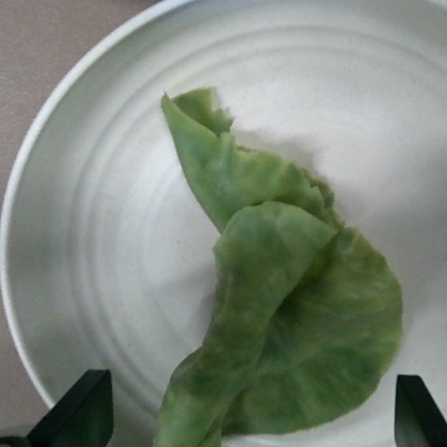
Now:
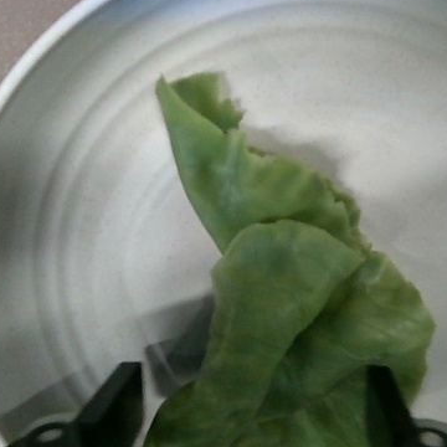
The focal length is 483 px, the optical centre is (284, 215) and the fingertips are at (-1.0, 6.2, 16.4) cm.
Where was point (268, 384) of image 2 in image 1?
[264, 338]
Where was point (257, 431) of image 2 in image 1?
[258, 384]
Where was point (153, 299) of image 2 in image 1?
[167, 278]
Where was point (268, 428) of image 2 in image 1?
[268, 383]
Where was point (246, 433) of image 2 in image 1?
[249, 386]
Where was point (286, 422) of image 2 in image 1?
[283, 378]
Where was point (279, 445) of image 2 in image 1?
[279, 398]
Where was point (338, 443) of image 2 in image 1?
[329, 396]
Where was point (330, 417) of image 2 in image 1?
[321, 372]
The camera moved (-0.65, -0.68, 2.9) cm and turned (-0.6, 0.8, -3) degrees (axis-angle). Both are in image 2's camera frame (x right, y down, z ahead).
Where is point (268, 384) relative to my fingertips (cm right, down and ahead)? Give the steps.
Match in image 1: (264, 338)
Lens distortion: small
Without the rotation = (264, 338) rotated by (0.6, -0.8, 3) degrees = (251, 331)
Parallax in y = 331 - 384 = -53 px
Pixels from centre = 331 - 215 = 116 px
Depth = (focal length × move down - pixels from centre × move ahead) / parallax = (483 × (-0.68) - 116 × 2.9) / (-53) = (-328.44 - 336.4) / (-53) = -664.84 / (-53) = 12.5 cm
Right of the camera = (x - centre x) × depth / focal length = (268 - 284) × 12.5 / 483 = -0.4 cm
Down from the camera = (y - centre y) × depth / focal length = (384 - 215) × 12.5 / 483 = 4.4 cm
From the fingertips = (right, down, depth) - fingertips = (-0.4, 4.4, 12.5) - (-1.0, 6.2, 16.4) = (0.6, -1.8, -3.9) cm
Is that point where the fingertips would close? no
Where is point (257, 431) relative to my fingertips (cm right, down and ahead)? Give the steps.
Match in image 1: (258, 384)
Lens distortion: small
Without the rotation = (258, 384) rotated by (0.6, -0.8, 3) degrees = (243, 377)
Parallax in y = 377 - 431 = -54 px
Pixels from centre = 377 - 215 = 162 px
Depth = (focal length × move down - pixels from centre × move ahead) / parallax = (483 × (-0.68) - 162 × 2.9) / (-54) = (-328.44 - 469.8) / (-54) = -798.24 / (-54) = 14.8 cm
Right of the camera = (x - centre x) × depth / focal length = (257 - 284) × 14.8 / 483 = -0.8 cm
Down from the camera = (y - centre y) × depth / focal length = (431 - 215) × 14.8 / 483 = 6.6 cm
From the fingertips = (right, down, depth) - fingertips = (-0.8, 6.6, 14.8) - (-1.0, 6.2, 16.4) = (0.2, 0.4, -1.6) cm
Is that point where the fingertips would close? yes
